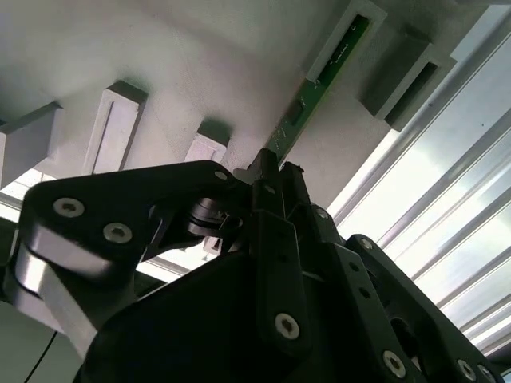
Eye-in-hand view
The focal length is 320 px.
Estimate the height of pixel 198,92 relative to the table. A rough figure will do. About 0cm
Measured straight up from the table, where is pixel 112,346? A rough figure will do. About 13cm
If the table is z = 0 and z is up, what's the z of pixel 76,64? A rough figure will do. About 0cm
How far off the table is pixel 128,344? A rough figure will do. About 13cm
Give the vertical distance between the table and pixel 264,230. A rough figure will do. About 9cm
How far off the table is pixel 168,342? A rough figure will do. About 13cm
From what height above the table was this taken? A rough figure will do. About 16cm
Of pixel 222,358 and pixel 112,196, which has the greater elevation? Pixel 222,358
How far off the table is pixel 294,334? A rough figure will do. About 12cm
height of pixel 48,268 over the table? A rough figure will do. About 11cm
